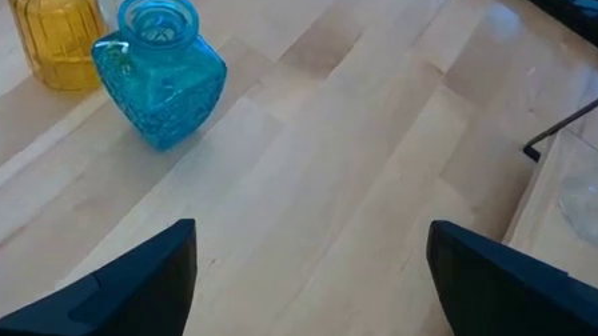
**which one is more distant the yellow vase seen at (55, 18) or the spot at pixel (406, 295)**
Checking the yellow vase seen at (55, 18) against the spot at pixel (406, 295), the farther from the camera turns out to be the spot at pixel (406, 295).

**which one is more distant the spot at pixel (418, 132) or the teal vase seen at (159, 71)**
Checking the spot at pixel (418, 132) against the teal vase seen at (159, 71), the farther from the camera turns out to be the spot at pixel (418, 132).

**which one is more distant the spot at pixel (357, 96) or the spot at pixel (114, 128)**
Checking the spot at pixel (357, 96) against the spot at pixel (114, 128), the farther from the camera turns out to be the spot at pixel (357, 96).

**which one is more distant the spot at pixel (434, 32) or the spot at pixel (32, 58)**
Checking the spot at pixel (434, 32) against the spot at pixel (32, 58), the farther from the camera turns out to be the spot at pixel (434, 32).

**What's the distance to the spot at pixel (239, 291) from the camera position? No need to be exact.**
The camera's distance to the spot at pixel (239, 291) comes out to 323 mm.

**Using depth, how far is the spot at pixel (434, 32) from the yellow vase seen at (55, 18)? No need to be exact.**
The distance from the spot at pixel (434, 32) to the yellow vase seen at (55, 18) is 383 mm.

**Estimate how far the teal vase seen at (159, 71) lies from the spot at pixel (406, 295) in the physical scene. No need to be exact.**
The vector from the spot at pixel (406, 295) to the teal vase seen at (159, 71) has a length of 257 mm.

